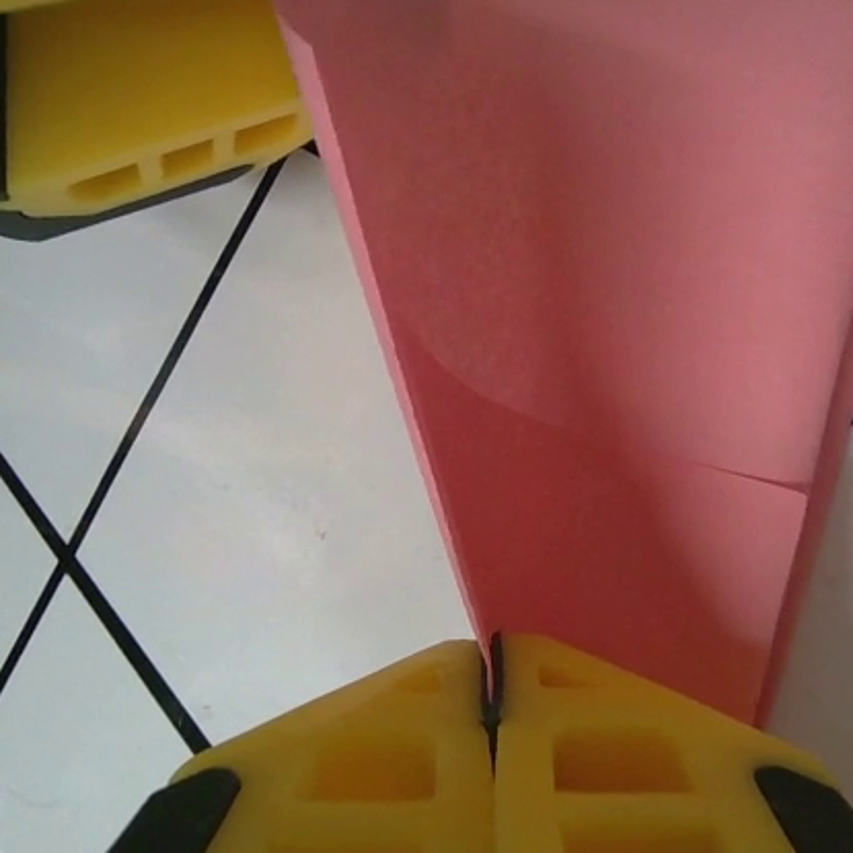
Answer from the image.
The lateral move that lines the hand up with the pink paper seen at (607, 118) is 0.7in to the right.
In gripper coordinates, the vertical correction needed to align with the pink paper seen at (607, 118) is 2.1in up.
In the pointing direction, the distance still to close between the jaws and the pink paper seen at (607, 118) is 2.1in.
